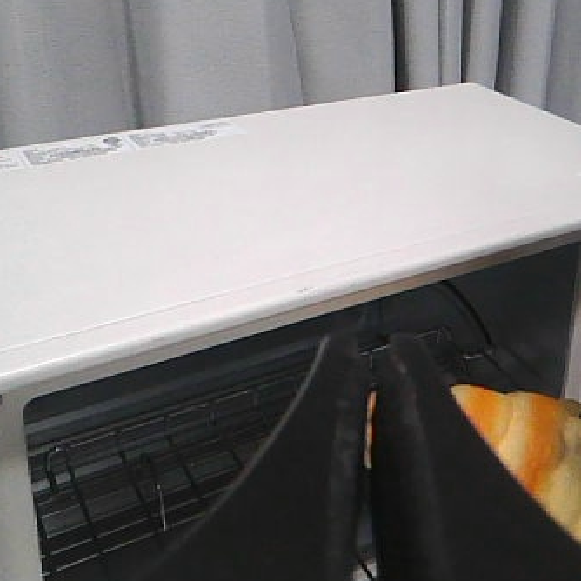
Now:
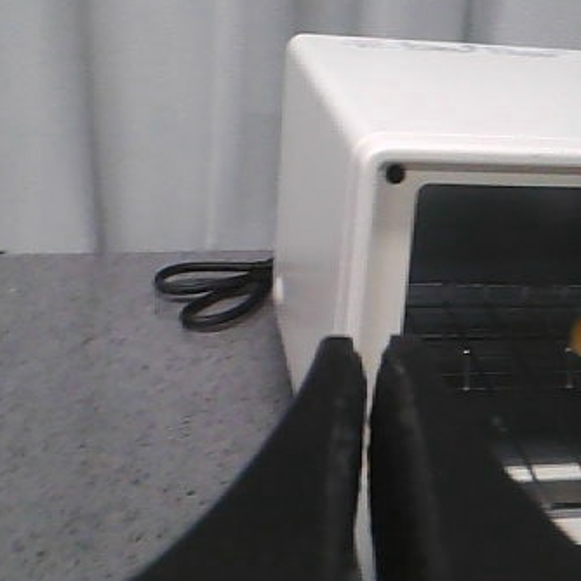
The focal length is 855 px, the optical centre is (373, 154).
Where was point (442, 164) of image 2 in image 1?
[42, 381]
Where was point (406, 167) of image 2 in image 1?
out of view
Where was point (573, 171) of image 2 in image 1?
[213, 334]
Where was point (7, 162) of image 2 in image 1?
out of view
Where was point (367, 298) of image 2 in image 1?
out of view
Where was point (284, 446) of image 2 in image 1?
on the gripper
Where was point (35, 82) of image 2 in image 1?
out of view
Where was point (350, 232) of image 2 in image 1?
out of view
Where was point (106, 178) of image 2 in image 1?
out of view
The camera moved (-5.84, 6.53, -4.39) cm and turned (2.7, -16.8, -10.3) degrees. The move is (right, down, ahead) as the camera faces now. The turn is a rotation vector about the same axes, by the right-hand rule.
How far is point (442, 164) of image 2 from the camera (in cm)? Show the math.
Match in image 1: (42, 381)
Lens distortion: small
Corrected for the turn = (42, 381) rotated by (-2.7, 16.8, 10.3) degrees = (269, 369)
Disparity in y = 369 − 164 = 205 px
Pixels from centre = 369 − 154 = 215 px
Depth = (focal length × move down − pixels from centre × move ahead) ÷ disparity = (855 × 6.53 − 215 × (-4.39)) ÷ 205 = (5583.15 − (-943.85)) ÷ 205 = 6527 ÷ 205 = 31.8 cm
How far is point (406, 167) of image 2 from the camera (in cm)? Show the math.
Match in image 1: out of view, so can't triangulate
Estimated depth ≈ 32.6 cm
